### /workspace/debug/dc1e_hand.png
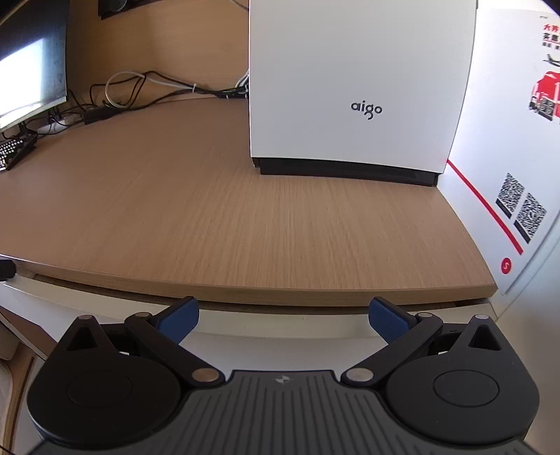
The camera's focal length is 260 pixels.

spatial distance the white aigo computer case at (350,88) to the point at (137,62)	62.4 cm.
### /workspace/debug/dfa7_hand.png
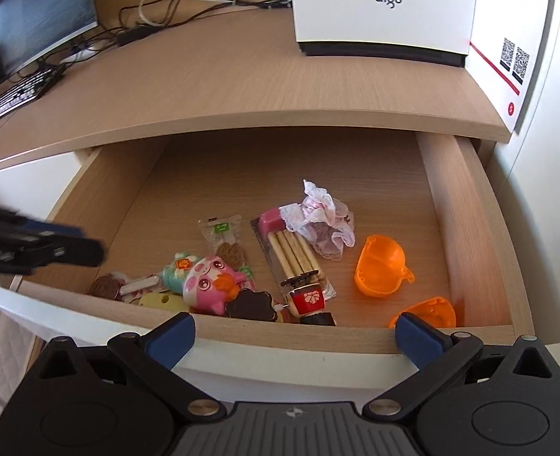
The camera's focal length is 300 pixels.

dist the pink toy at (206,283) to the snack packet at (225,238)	8.0 cm.
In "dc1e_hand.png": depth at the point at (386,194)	23.7 cm.
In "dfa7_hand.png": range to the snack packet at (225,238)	31.4 cm.
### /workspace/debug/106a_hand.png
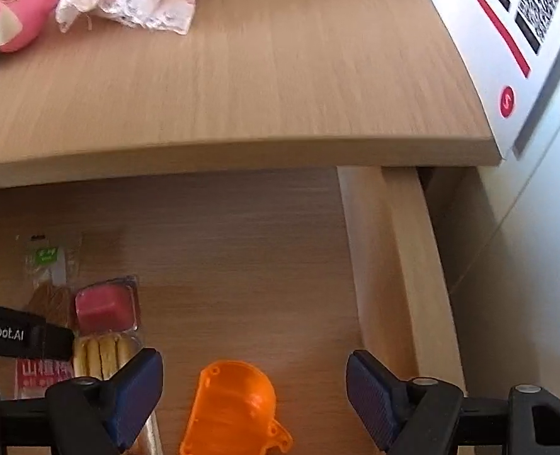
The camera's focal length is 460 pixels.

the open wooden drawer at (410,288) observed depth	17.2 cm.
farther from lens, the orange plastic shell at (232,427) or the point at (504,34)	The orange plastic shell at (232,427).
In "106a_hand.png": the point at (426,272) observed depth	17.6 cm.
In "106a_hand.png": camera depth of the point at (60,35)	21.6 cm.
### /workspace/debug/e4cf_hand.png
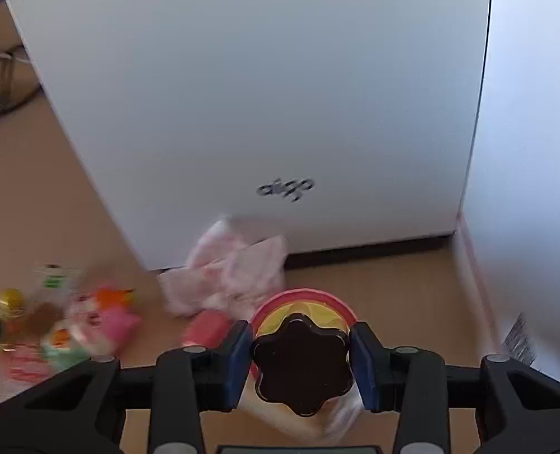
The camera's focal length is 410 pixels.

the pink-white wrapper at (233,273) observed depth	26.6 cm.
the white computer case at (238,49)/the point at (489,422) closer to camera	The point at (489,422).
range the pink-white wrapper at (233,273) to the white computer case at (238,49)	13.9 cm.
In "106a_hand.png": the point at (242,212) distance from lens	30.0 cm.
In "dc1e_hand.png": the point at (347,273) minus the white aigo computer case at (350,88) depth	-3.1 cm.
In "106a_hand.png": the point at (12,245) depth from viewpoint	28.1 cm.
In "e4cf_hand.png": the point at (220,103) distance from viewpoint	21.2 cm.
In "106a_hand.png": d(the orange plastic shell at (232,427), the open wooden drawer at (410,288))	10.8 cm.
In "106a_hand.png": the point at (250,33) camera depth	21.0 cm.
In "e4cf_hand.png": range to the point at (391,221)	27.7 cm.
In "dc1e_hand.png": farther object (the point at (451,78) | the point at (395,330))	The point at (451,78).
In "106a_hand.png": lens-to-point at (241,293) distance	26.8 cm.
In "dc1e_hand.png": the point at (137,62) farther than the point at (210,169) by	22.4 cm.
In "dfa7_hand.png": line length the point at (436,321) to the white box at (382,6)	32.1 cm.
